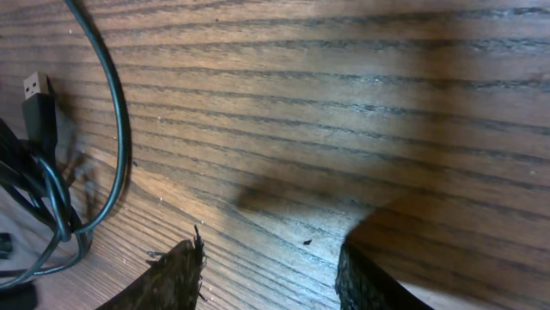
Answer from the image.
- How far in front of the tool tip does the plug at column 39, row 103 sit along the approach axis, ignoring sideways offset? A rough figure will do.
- Something like 6 cm.
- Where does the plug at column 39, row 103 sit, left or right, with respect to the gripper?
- The answer is left.
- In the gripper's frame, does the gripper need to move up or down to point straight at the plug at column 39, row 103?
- You'd move up.
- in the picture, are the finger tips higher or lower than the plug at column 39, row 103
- The finger tips are lower in the picture.
